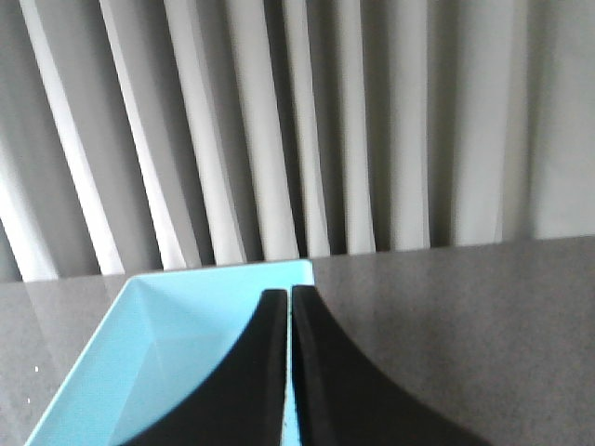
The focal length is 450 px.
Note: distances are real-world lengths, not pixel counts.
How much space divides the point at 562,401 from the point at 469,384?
91 mm

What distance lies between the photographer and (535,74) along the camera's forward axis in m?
0.68

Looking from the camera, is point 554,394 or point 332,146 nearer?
point 554,394

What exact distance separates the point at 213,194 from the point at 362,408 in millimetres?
707

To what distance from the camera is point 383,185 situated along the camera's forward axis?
2.526 ft

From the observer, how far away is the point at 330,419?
6.4 cm

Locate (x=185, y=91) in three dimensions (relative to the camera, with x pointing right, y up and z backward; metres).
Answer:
(-0.171, 0.168, -0.693)

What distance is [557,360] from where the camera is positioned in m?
0.53

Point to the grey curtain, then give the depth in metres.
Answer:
(372,121), 0.722 metres

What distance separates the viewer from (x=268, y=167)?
737mm

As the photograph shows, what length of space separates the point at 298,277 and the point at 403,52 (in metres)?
0.35

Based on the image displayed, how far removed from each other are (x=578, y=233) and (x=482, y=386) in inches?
16.23

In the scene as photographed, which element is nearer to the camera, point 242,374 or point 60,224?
point 242,374

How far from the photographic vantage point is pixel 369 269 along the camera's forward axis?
74.3 centimetres

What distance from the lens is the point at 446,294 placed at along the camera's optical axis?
665 millimetres

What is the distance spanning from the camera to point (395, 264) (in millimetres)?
753

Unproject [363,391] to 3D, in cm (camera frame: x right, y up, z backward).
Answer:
(1.0, -2.9, -7.0)
